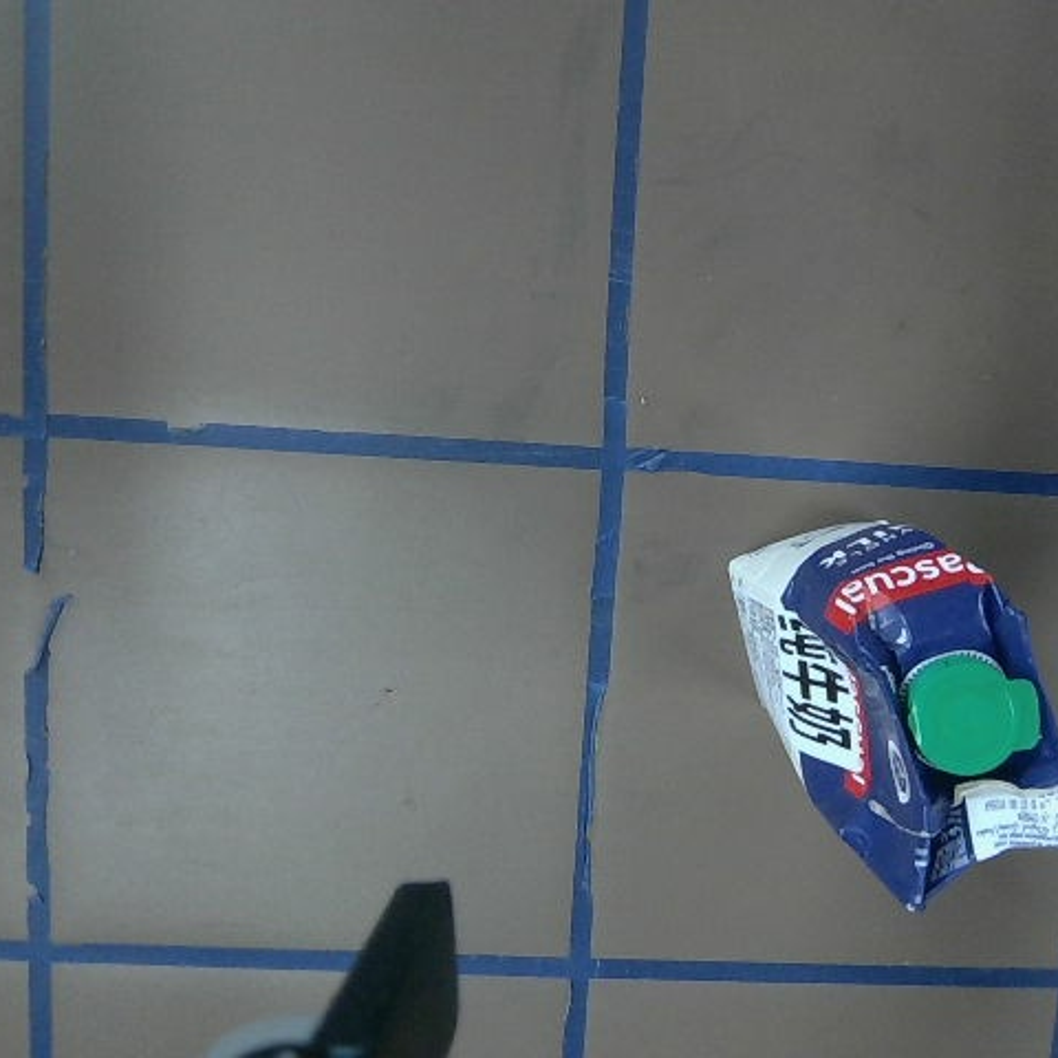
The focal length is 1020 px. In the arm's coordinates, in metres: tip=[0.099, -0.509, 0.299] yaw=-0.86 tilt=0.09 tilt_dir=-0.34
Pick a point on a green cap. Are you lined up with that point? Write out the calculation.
Green cap: at (975, 715)
Where the gripper would land: (667, 623)
Offset right in the image ≈ 0.072 m
Offset up in the image ≈ 0.001 m
Image right, in the arm's axes = (cos(yaw), sin(yaw)) = (cos(-0.86), sin(-0.86)) = (0.652, -0.758)
Image up, in the arm's axes = (-sin(yaw), cos(yaw)) = (0.758, 0.652)
Move = offset right * image right + offset up * image up = 0.072 * (0.652, -0.758) + 0.001 * (0.758, 0.652) = (0.048, -0.054) m
Goal = tip + move = (0.099, -0.509) + (0.048, -0.054) = (0.147, -0.563) m
Distance to move = sqrt(0.048^2 + (-0.054)^2) = 0.072 m
Lined up (within 0.02 m)? 0.072 >= 0.02, so no
